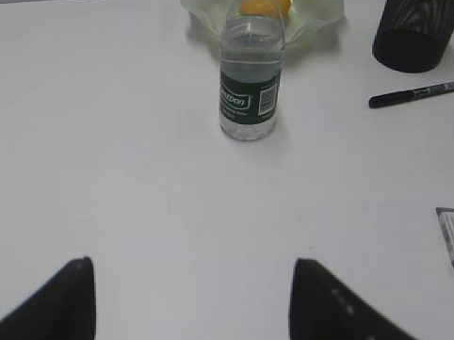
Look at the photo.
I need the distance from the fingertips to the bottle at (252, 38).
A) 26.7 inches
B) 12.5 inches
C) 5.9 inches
B) 12.5 inches
